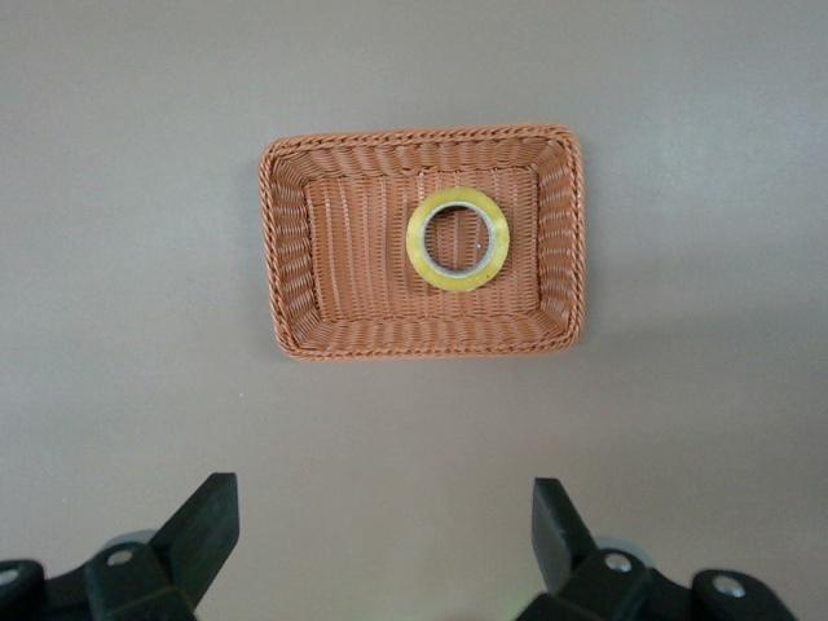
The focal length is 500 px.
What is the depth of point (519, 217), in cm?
59.3
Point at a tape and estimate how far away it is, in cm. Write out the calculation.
Position in the image: (456, 197)
Opposite edges: (406, 239), (509, 239)
Apparent size = 509 - 406 = 103 px
Actual size ~ 11.2 cm
Depth = focal length * actual size / apparent size = 500 * 11.2 / 103 = 54.4 cm
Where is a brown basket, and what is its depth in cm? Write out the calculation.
Position in the image: (340, 193)
Opposite edges: (266, 249), (583, 237)
Apparent size = sqrt((583 - 266)**2 + (249 - 237)**2) = 317 px
Actual size ~ 34.4 cm
Depth = focal length * actual size / apparent size = 500 * 34.4 / 317 = 54.3 cm
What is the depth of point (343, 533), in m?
0.671
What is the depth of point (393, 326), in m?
0.611
